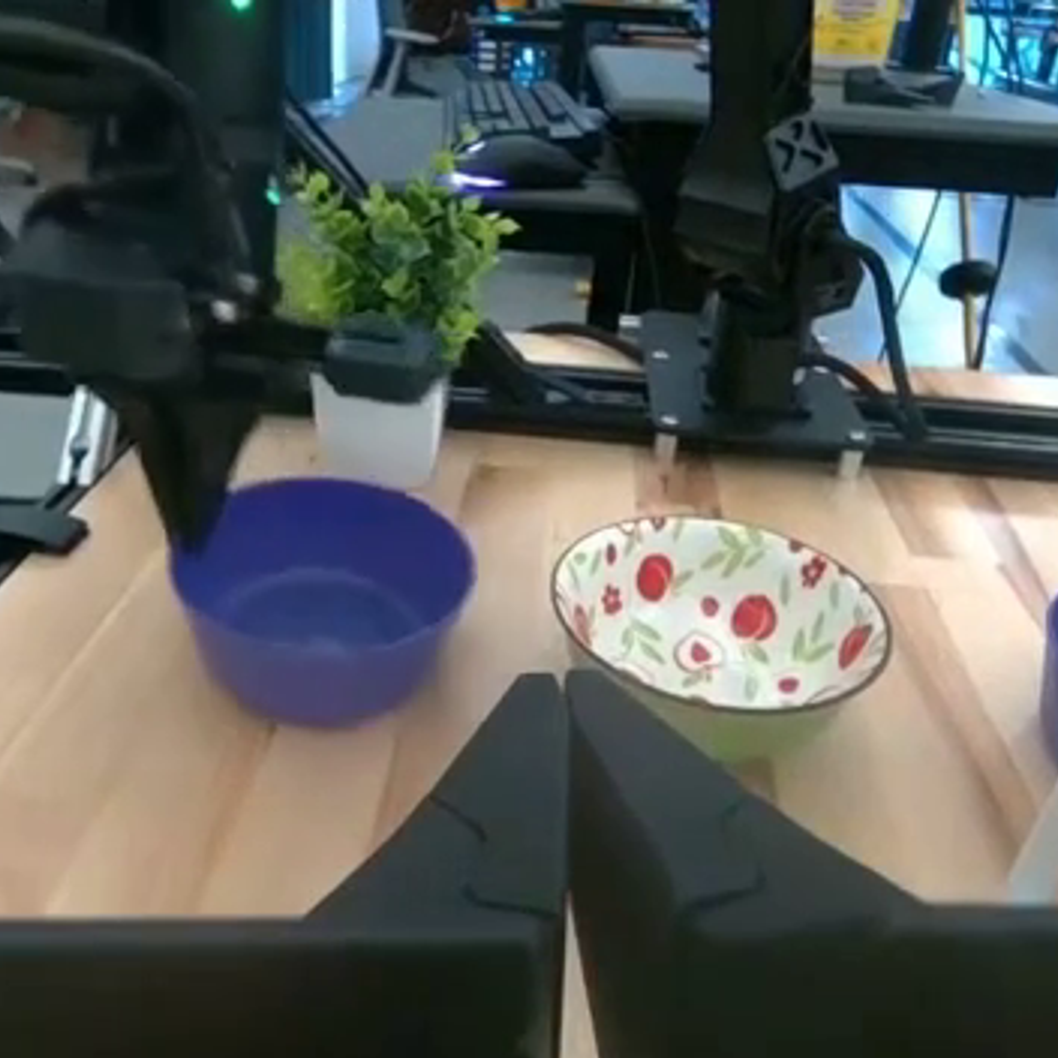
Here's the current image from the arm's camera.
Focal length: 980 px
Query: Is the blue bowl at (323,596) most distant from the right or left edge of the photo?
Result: right
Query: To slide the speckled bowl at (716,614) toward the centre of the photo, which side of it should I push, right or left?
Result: right
